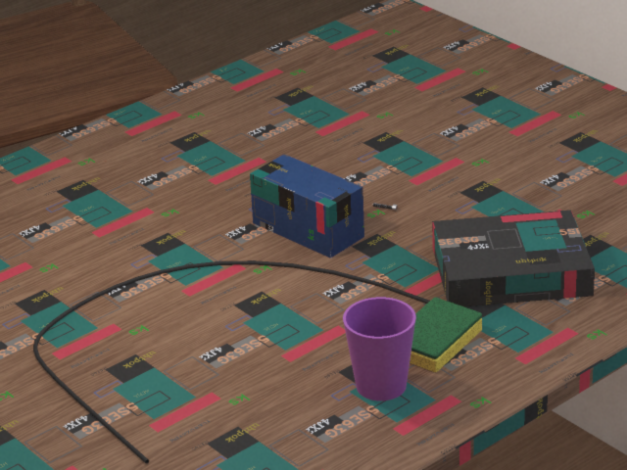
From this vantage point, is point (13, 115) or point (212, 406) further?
point (13, 115)

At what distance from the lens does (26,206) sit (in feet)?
8.276

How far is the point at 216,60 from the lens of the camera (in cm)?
431.0

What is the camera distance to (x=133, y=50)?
3.322 metres

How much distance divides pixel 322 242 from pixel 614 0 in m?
0.615

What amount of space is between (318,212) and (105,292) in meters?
0.282

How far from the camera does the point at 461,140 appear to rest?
8.620 ft

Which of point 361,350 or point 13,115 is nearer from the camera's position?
point 361,350

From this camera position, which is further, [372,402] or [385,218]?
[385,218]

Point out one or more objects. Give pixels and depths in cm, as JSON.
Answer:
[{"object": "sponge", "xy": [442, 333], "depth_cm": 218.9}]

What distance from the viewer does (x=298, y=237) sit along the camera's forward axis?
2408 millimetres

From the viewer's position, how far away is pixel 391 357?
2.086m

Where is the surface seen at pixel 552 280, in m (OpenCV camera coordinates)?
(0.285, 0.054, 2.268)

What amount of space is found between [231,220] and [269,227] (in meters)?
0.059

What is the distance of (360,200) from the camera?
238.7cm

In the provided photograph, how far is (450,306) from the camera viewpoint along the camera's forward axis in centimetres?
223.4

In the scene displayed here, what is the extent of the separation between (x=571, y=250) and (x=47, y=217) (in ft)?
2.269

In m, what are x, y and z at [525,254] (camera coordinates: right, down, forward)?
(0.257, 0.023, 2.297)
